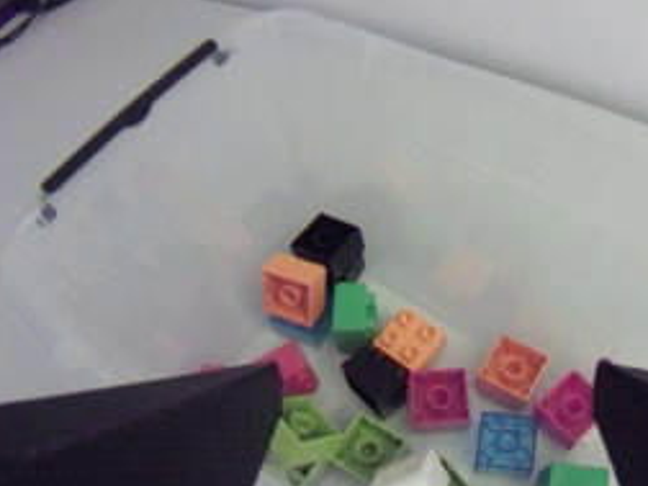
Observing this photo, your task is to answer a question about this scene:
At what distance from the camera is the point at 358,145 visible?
297mm

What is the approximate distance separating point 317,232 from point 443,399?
0.407 ft

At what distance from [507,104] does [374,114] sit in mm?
73

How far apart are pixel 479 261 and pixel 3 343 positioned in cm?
36.6

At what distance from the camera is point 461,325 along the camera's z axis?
349mm

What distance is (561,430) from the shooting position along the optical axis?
0.929ft

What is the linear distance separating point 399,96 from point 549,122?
7.2 centimetres

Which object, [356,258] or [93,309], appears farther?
[356,258]

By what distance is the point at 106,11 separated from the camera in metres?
0.683

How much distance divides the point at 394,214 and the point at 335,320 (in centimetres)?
7.0

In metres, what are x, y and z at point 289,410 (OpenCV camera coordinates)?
(-0.022, 0.094, 0.323)

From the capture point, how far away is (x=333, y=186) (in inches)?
13.31

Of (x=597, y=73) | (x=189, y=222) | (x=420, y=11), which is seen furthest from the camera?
(x=420, y=11)

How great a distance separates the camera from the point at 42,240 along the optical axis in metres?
0.231

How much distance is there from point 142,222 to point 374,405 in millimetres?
156

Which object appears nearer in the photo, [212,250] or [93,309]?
[93,309]

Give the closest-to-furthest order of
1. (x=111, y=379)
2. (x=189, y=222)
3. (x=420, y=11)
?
1. (x=111, y=379)
2. (x=189, y=222)
3. (x=420, y=11)

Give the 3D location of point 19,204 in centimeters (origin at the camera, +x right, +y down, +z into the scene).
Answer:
(-29.1, -3.3, 50.0)

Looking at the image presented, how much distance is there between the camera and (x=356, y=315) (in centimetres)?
33.6

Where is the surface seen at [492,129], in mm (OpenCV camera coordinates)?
(70, -48, 235)

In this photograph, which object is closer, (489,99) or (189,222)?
(489,99)

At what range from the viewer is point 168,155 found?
26.8cm

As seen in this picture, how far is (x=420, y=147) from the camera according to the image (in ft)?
0.884
